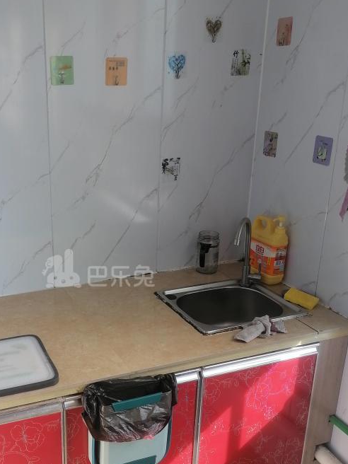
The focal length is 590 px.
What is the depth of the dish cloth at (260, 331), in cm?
172.6
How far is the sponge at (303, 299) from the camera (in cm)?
191.4
